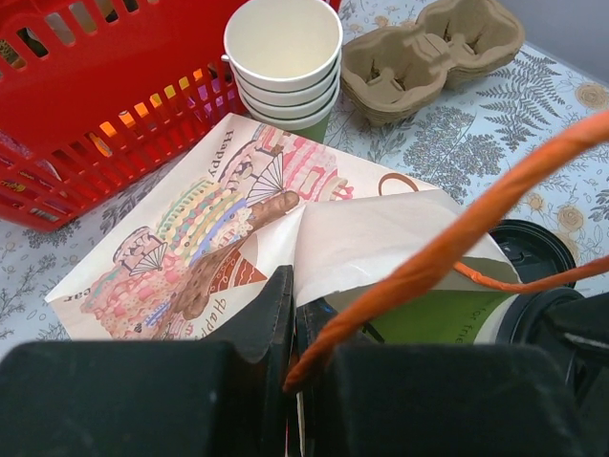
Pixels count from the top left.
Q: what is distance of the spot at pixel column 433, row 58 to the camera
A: I'd say 40.6 centimeters.
